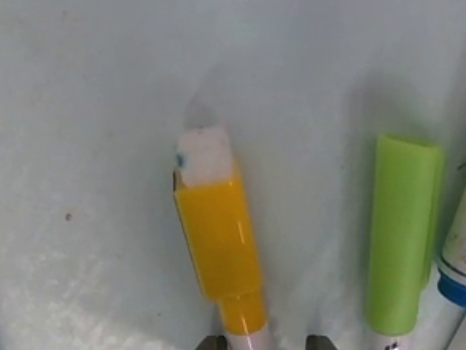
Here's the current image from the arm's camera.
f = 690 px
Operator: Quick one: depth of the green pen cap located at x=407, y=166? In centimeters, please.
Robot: 12.7cm
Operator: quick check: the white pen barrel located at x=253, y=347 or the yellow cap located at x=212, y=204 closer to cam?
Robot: the yellow cap
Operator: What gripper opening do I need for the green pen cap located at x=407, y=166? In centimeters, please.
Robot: 1.3cm
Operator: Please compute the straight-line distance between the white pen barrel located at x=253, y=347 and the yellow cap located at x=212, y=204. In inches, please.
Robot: 1.5in
